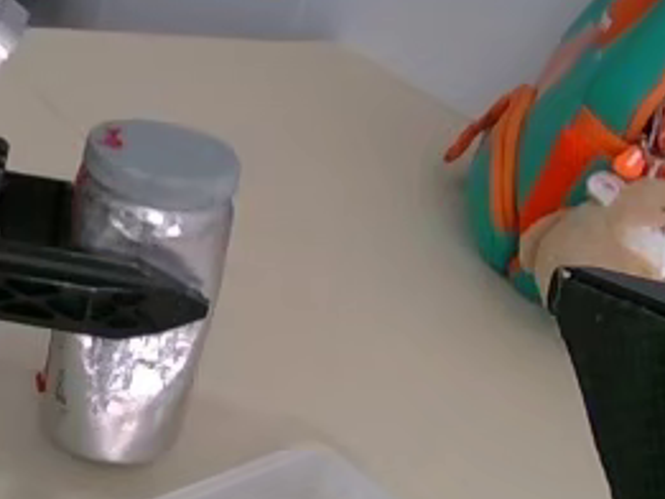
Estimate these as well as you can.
Q: How far away from the viewer does the spot at pixel (82, 380) sit in centimeters? Roughly is fine.
A: About 33 cm from the camera.
Q: Depth difference? the spot at pixel (556, 197) vs. the spot at pixel (658, 451). I need it in centimeters. Roughly is fine.
A: The spot at pixel (556, 197) is 47 cm farther back.
Q: Say the depth of the spot at pixel (370, 449). I need it in centimeters. Roughly is fine.
A: Around 41 cm.
Q: Tell me which of the spot at pixel (238, 426) and the spot at pixel (459, 204) is more distant from the lens.
A: I think the spot at pixel (459, 204).
Q: What distance is the spot at pixel (610, 390) from the camera at in centimeters? Roughly is fine.
A: Depth: 10 cm.
